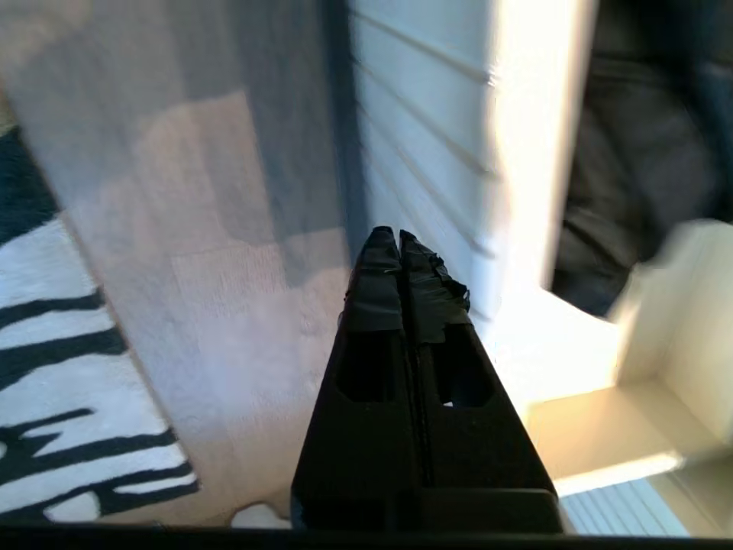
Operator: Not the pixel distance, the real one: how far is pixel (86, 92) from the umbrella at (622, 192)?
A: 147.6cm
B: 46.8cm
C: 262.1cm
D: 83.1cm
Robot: B: 46.8cm
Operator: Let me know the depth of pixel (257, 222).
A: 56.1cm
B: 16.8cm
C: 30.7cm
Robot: A: 56.1cm
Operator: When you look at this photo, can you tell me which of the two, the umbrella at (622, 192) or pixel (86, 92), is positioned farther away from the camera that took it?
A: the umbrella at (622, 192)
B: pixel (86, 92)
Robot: B: pixel (86, 92)
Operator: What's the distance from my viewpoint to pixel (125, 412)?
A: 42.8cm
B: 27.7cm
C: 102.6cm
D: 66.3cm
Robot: D: 66.3cm
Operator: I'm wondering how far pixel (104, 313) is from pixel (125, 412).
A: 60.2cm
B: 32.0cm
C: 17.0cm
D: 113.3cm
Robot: C: 17.0cm
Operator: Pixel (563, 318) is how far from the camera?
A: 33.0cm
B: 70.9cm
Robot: A: 33.0cm
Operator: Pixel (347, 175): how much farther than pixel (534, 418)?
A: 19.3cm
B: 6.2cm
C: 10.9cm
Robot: A: 19.3cm
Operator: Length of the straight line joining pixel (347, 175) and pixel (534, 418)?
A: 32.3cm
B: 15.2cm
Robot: A: 32.3cm
